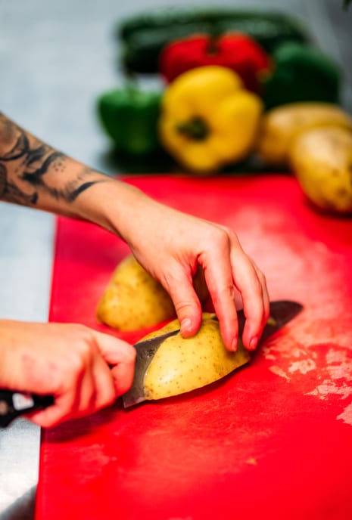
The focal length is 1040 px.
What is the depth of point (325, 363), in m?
0.806
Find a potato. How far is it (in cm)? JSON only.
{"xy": [138, 298], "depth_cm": 85.0}
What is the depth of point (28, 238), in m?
1.007
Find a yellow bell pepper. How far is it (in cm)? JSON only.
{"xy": [208, 119], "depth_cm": 108.3}
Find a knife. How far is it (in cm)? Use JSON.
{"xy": [153, 344], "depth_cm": 78.2}
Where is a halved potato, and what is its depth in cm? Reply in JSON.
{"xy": [190, 360], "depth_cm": 77.4}
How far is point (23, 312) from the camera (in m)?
0.894
